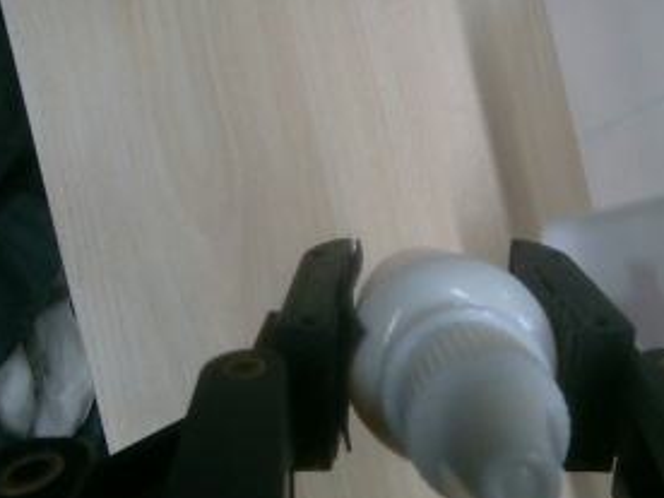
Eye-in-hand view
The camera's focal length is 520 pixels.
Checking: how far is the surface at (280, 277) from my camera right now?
Roughly 21.6 centimeters from the viewpoint.
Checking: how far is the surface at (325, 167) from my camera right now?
Roughly 21.2 centimeters from the viewpoint.
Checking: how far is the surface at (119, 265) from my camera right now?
Roughly 21.8 centimeters from the viewpoint.
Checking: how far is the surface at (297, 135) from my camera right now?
Roughly 21.1 centimeters from the viewpoint.
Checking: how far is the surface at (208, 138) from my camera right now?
Roughly 21.3 centimeters from the viewpoint.
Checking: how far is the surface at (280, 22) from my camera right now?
Roughly 20.9 centimeters from the viewpoint.
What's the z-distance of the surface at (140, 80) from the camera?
About 21.3 centimeters from the camera.
